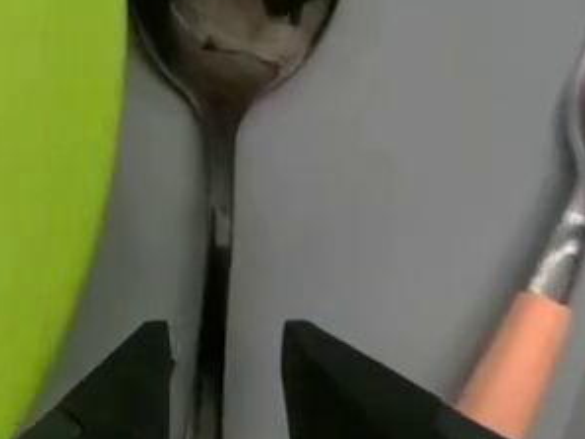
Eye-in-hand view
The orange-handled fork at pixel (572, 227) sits 14.2 cm from the camera.
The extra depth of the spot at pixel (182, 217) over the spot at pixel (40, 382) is 2.5 cm.
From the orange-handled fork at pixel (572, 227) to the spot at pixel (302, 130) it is 6.0 cm.
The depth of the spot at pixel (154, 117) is 11.7 cm.
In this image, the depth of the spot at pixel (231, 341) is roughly 12.1 cm.
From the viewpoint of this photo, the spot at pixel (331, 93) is 12.8 cm away.
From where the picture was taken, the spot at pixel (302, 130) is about 12.6 cm away.
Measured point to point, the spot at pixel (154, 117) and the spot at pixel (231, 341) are 4.5 cm apart.
